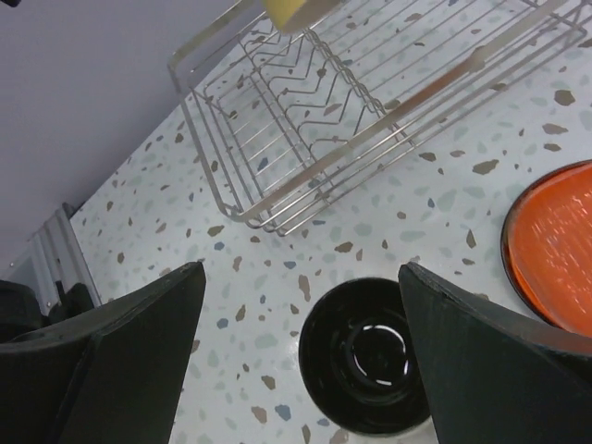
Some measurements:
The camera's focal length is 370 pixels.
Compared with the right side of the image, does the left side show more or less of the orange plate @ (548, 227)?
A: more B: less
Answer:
B
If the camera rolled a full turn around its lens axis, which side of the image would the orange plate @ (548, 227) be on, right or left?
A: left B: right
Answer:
B
